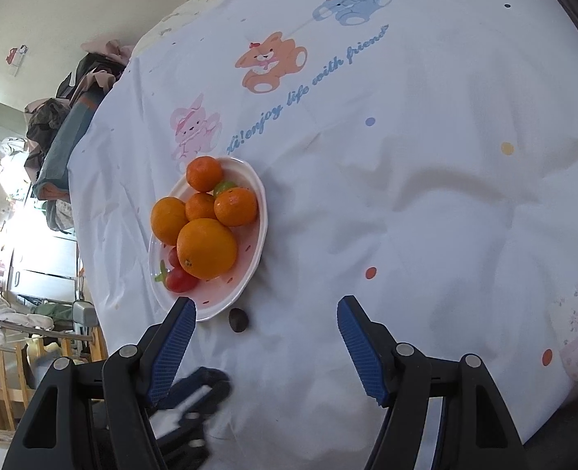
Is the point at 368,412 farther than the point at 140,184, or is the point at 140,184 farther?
the point at 140,184

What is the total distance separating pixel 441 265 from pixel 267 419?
190 millimetres

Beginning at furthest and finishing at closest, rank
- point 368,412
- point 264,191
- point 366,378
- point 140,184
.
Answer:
1. point 140,184
2. point 264,191
3. point 368,412
4. point 366,378

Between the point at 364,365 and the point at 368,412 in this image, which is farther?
the point at 368,412

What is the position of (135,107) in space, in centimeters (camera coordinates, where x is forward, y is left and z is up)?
(47.6, 37.0, 31.8)

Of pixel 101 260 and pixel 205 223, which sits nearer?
pixel 205 223

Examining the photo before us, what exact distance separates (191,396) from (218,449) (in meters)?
0.08

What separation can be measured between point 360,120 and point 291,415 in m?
0.27

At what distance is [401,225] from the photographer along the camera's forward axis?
0.593 feet

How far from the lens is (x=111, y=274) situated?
0.36 m

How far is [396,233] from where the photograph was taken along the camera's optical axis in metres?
0.18

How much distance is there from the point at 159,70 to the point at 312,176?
0.57m

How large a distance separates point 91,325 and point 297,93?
6.691 feet

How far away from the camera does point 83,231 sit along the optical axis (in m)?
0.43

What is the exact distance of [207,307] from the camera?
24.6 cm

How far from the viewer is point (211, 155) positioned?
32.4 centimetres

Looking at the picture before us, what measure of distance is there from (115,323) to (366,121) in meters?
0.45

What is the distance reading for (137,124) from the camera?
455 mm

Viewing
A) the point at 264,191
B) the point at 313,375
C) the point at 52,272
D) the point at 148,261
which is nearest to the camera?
the point at 313,375

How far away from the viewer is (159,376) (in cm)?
6.7

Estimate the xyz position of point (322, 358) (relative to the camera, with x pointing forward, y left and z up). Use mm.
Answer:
(181, -28, -97)

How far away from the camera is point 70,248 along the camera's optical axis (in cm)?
193.3

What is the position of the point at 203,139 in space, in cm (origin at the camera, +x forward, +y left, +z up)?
(34.2, 12.6, 14.4)
